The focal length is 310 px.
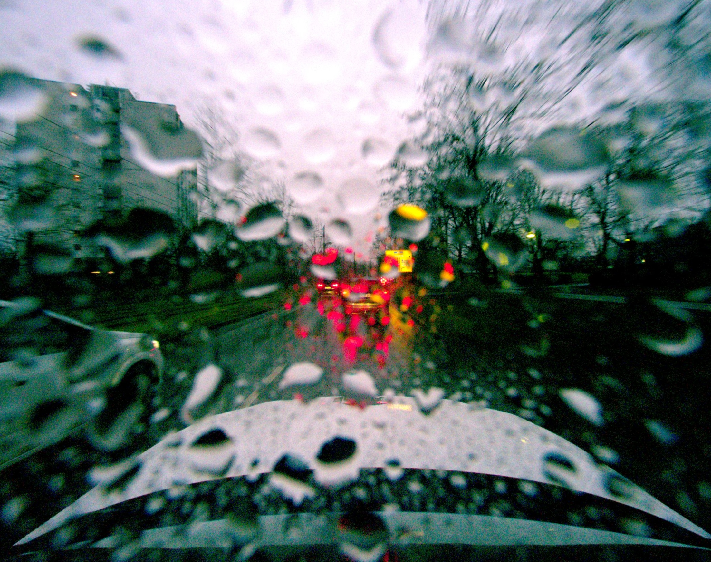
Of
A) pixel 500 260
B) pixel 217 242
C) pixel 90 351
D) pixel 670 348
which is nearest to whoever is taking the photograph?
pixel 90 351

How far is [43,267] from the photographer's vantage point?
80.2ft

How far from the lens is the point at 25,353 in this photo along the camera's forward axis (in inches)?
91.5

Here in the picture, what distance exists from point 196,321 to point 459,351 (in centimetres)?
844

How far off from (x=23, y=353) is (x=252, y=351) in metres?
4.53

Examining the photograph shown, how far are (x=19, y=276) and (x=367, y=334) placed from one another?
33.4m

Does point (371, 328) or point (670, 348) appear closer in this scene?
point (670, 348)

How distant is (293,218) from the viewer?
24.0 meters

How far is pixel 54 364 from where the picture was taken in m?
2.59

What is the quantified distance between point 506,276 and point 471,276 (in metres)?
8.73

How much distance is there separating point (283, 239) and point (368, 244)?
67.2 feet

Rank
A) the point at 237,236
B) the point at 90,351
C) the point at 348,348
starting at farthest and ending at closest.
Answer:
the point at 237,236
the point at 348,348
the point at 90,351

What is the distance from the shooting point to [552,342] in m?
6.36

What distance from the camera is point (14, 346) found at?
7.49 feet

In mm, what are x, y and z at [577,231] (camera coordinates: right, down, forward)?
(23189, -5127, 32811)

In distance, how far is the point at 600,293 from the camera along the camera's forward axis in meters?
18.3

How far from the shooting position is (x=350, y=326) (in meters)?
11.1

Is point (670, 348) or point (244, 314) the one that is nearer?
point (670, 348)

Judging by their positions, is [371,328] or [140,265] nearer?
[371,328]

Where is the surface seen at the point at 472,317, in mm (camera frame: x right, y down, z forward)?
(3772, 1169, 10134)

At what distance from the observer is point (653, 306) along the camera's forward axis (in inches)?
434

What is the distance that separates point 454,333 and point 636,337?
11.9 ft

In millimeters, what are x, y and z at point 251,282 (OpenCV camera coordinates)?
(-22294, 275, 66328)
